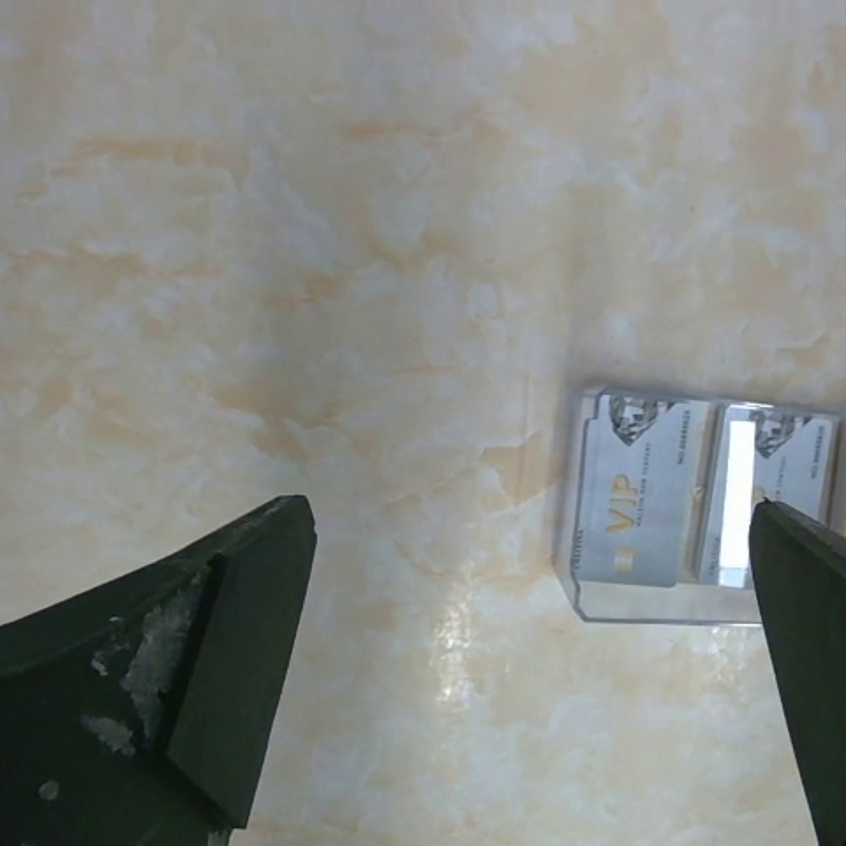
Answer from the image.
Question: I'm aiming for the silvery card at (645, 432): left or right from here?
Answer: Right

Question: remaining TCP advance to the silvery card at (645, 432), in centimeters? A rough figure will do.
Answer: 14 centimeters

